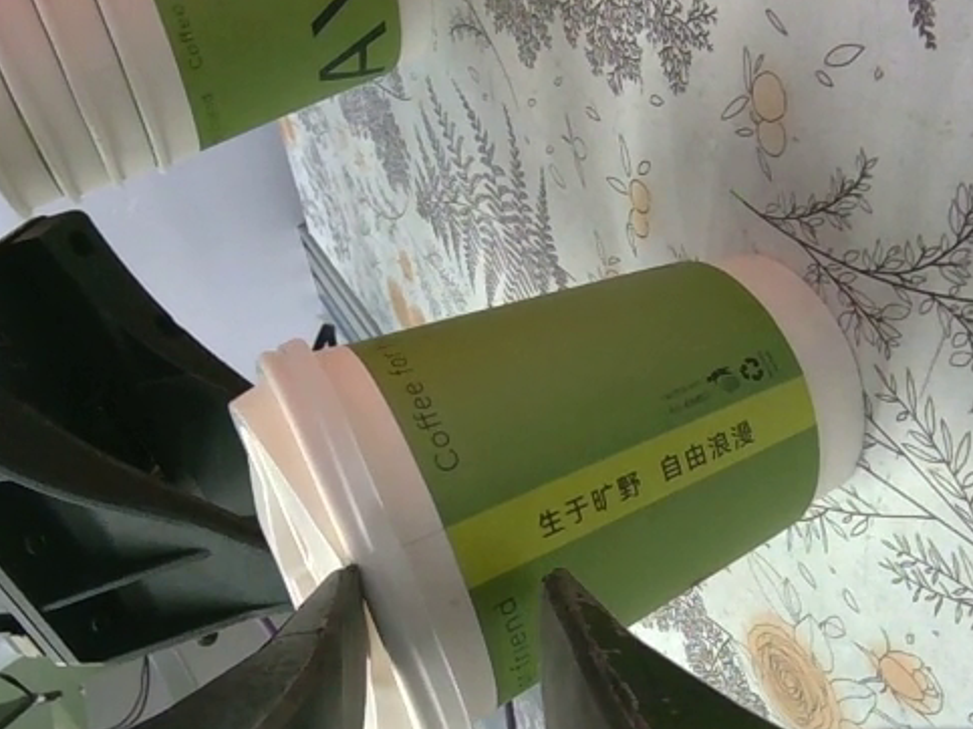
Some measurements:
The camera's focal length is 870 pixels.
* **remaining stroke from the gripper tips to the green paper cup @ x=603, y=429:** 2.6 centimetres
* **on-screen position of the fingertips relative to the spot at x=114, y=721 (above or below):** above
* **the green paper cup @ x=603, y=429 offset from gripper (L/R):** 2.6 centimetres right
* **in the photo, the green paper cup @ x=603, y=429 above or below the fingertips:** above
